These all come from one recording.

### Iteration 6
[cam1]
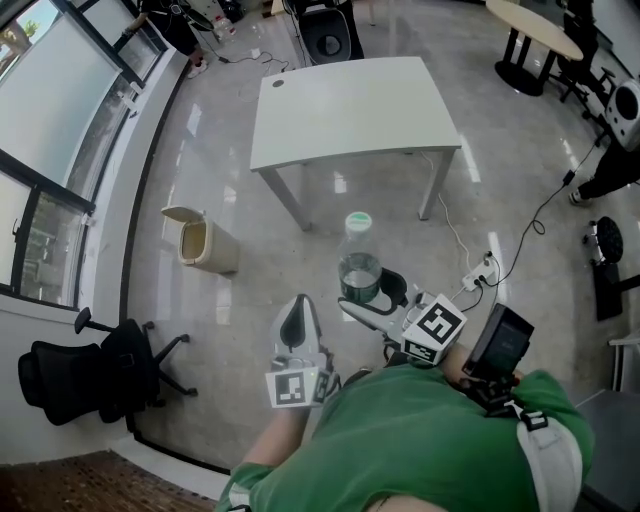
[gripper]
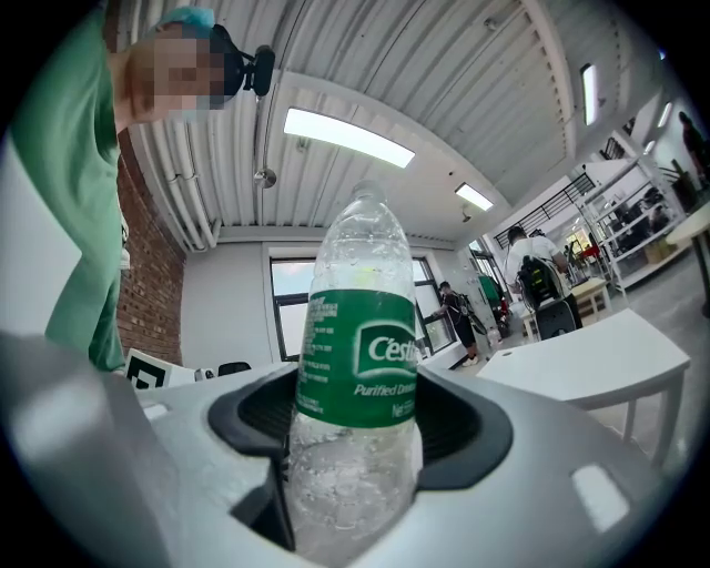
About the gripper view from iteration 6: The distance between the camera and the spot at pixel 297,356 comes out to 204cm.

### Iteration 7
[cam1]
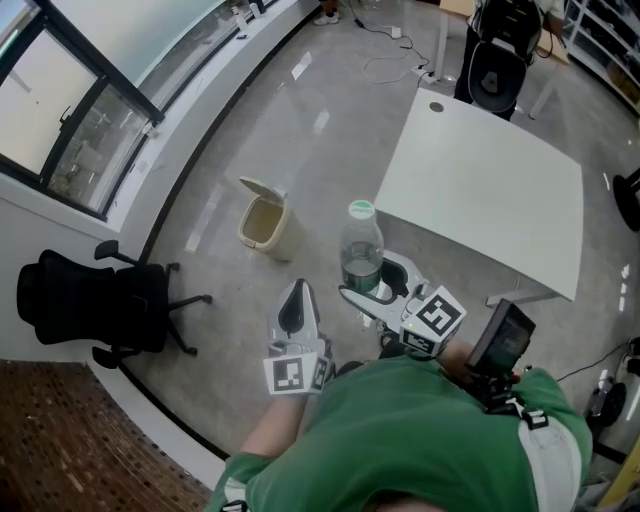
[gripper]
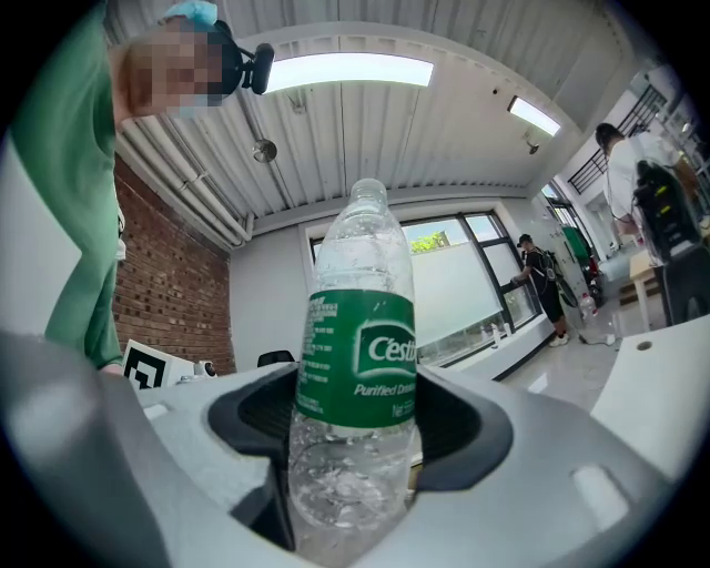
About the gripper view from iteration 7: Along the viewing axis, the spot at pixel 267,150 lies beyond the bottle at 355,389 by 89cm.
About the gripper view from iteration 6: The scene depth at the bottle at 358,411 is 5cm.
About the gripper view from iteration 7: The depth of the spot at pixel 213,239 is 163cm.
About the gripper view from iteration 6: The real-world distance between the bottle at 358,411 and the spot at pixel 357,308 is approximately 4cm.
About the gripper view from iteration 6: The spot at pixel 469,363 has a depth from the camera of 253cm.
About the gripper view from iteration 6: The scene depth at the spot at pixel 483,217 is 338cm.
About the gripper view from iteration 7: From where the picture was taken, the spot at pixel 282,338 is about 168cm away.
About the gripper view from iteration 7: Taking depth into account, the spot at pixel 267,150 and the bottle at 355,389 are 151cm apart.
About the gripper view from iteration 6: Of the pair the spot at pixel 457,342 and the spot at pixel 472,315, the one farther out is the spot at pixel 457,342.
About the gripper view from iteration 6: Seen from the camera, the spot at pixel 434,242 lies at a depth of 388cm.
